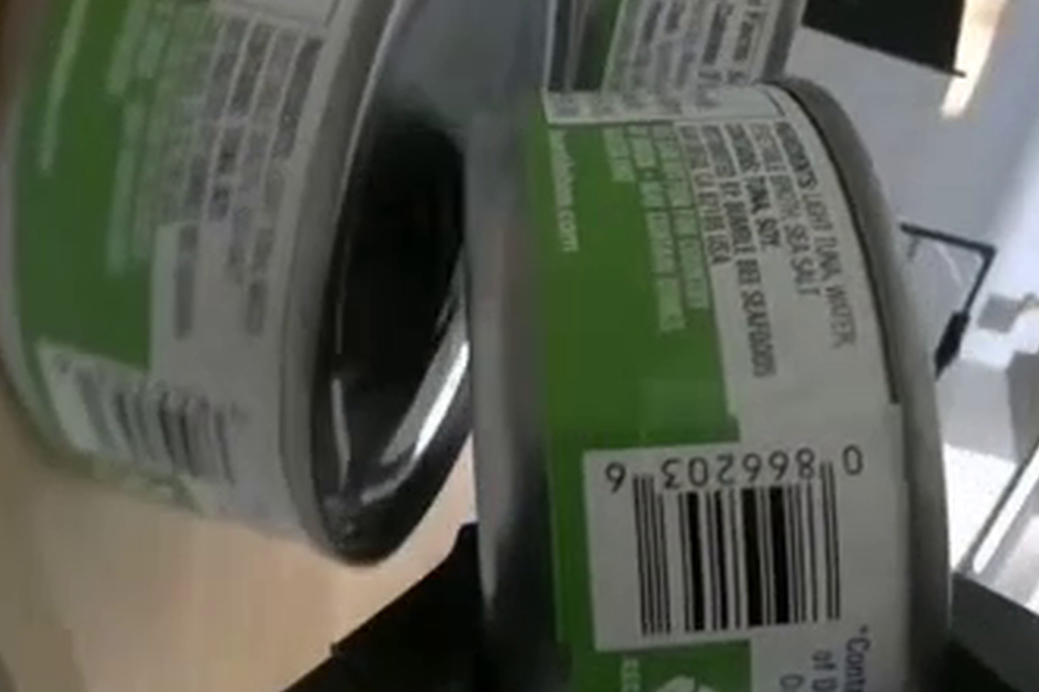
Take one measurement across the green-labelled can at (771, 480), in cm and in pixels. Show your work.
Physical size ≈ 3.4 cm
Edges: (479, 500), (941, 469)
Size in pixels = √((941 − 479)² + (500 − 469)²) = 463 px
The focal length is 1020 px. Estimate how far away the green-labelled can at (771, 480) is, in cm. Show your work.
Depth = focal length × physical size ÷ size in pixels = 1020 × 3.4 ÷ 463 = 7.5 cm
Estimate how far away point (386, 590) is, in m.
0.264
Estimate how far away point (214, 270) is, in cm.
8.4
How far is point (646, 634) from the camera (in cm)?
7.2
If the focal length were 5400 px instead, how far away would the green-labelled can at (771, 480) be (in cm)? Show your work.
Depth = focal length × physical size ÷ size in pixels = 5400 × 3.4 ÷ 463 = 39.7 cm
